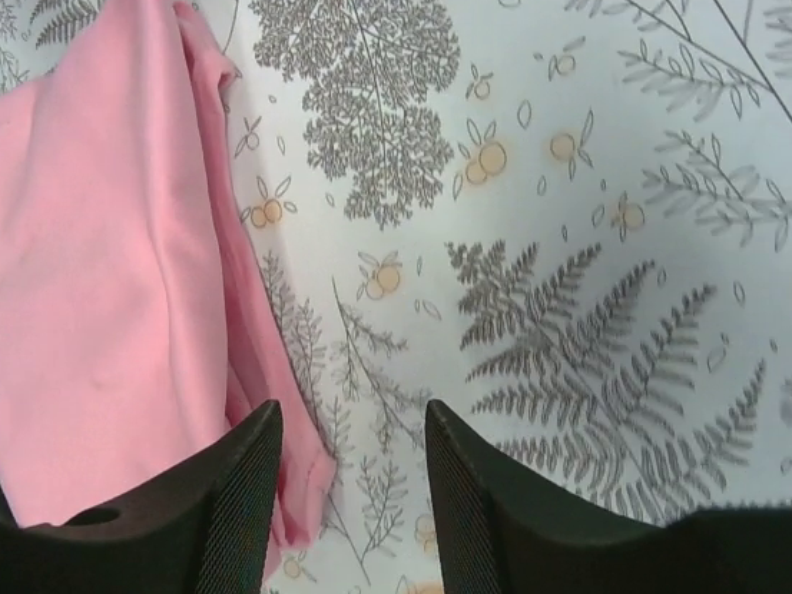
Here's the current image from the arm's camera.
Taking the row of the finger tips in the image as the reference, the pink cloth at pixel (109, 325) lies above it.
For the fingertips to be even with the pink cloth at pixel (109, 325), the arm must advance 8 centimetres.
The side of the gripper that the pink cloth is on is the left.
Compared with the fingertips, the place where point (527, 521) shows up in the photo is lower.
